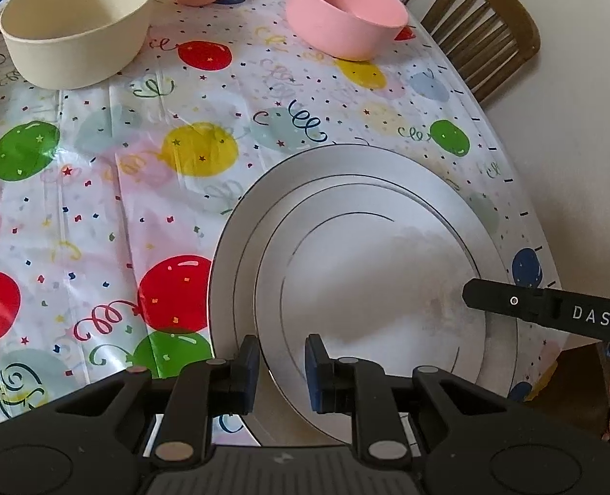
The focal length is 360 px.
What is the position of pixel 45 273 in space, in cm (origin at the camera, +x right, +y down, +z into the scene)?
(-13.7, 1.3, 15.7)

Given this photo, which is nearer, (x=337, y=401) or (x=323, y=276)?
(x=337, y=401)

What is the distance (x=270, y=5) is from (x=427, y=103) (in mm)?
184

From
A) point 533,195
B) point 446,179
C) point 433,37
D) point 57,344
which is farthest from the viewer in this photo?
point 433,37

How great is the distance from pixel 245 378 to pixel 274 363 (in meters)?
0.068

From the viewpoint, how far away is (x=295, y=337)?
177 mm

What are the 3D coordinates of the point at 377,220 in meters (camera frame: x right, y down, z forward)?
(0.045, -0.017, 0.221)

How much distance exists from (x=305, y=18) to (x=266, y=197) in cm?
18.9

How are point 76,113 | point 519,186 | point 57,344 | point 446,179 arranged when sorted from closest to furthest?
point 57,344, point 76,113, point 446,179, point 519,186

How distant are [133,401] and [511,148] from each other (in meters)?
1.147

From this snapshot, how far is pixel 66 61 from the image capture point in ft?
0.545

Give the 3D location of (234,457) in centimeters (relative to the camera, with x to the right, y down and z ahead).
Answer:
(-1.2, 3.8, 5.7)

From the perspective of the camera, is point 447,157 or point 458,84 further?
point 458,84

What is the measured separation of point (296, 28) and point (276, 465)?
1.069ft

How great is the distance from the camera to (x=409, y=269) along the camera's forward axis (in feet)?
0.722

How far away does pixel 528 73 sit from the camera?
0.804 meters

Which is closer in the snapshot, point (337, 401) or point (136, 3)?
point (337, 401)

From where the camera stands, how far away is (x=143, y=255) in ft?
0.593

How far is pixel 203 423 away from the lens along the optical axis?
6.7cm

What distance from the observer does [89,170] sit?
0.185m

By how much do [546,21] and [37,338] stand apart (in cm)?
116.7

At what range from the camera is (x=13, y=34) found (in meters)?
0.153

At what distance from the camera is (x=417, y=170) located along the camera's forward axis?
0.759ft
